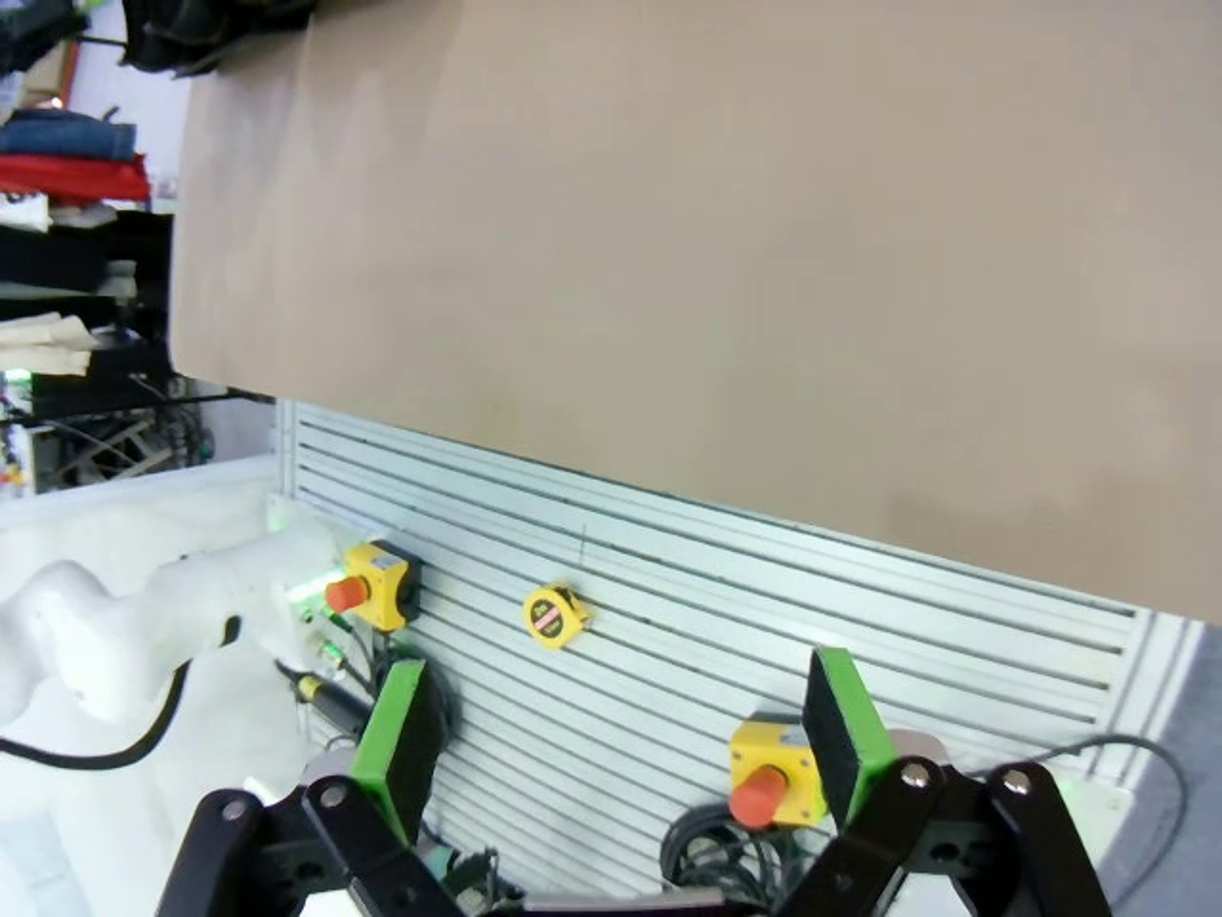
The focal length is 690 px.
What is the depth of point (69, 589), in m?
0.553
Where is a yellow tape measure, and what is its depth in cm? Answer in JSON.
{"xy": [554, 612], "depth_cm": 65.1}
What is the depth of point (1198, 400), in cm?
25.8
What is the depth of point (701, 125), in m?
0.378
